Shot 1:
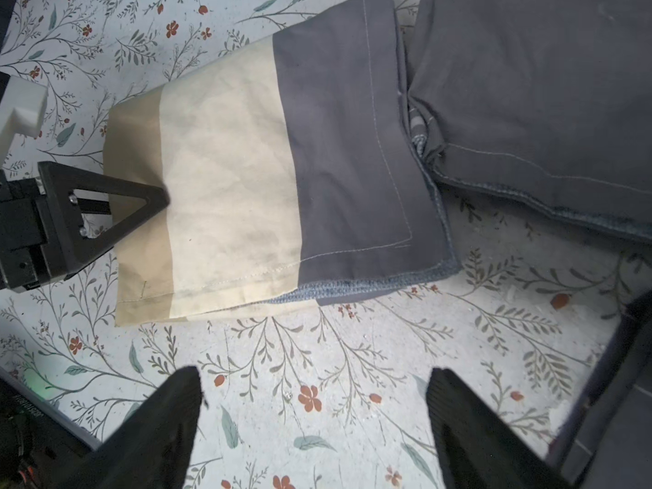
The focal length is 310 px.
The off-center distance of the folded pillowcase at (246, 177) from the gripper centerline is 56 mm left.
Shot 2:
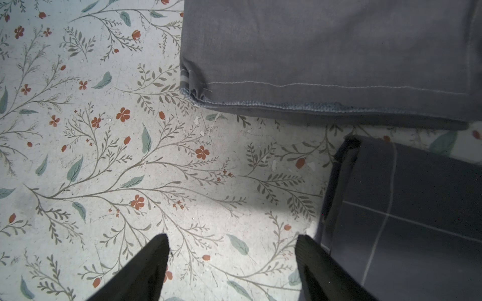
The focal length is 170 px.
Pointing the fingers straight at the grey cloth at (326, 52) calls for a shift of 84 mm right and 92 mm up.
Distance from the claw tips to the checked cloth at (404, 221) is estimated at 140 mm.
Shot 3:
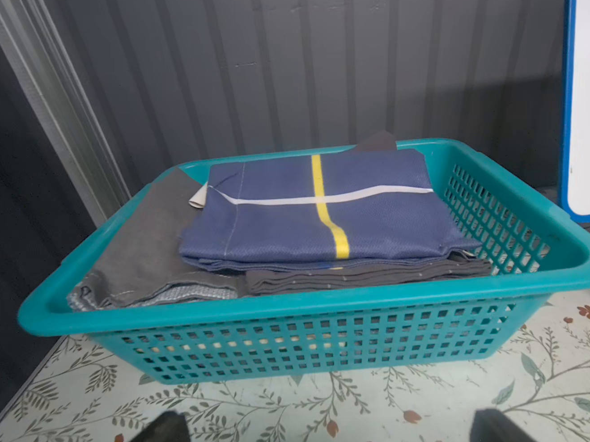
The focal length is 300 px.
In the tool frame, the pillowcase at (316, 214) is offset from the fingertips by 7 mm left, 4 mm up and 171 mm forward.
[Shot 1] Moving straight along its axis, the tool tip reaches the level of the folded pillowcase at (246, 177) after 154 mm.
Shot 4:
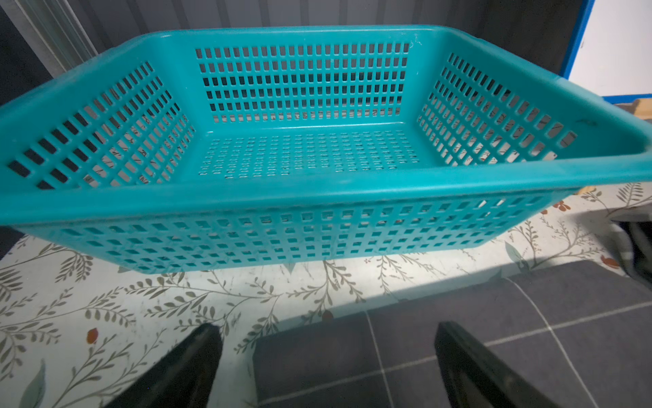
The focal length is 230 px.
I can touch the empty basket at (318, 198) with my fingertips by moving 3 mm left, 52 mm up and 14 mm forward.
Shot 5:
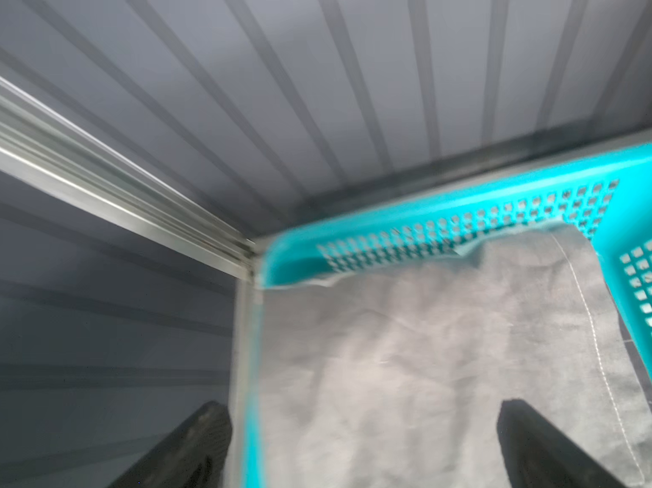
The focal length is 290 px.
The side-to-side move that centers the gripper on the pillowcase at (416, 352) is 44 mm right.
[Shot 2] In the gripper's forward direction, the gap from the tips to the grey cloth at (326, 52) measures 116 mm.
